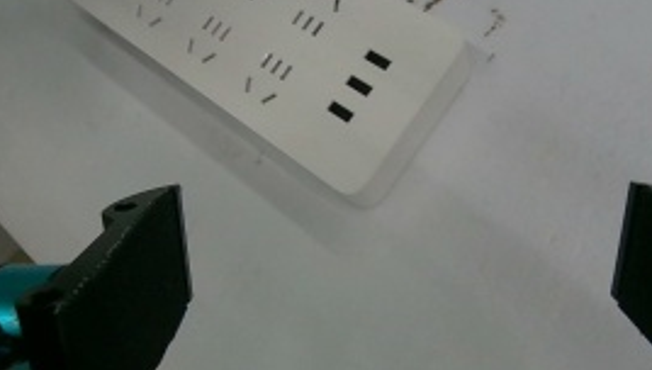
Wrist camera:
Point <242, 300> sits 256 millimetres from the camera.
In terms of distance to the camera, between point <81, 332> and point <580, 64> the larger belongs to point <580, 64>.
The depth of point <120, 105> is 307 millimetres.
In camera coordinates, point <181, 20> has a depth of 271 millimetres.
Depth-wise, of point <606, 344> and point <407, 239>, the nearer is point <606, 344>.
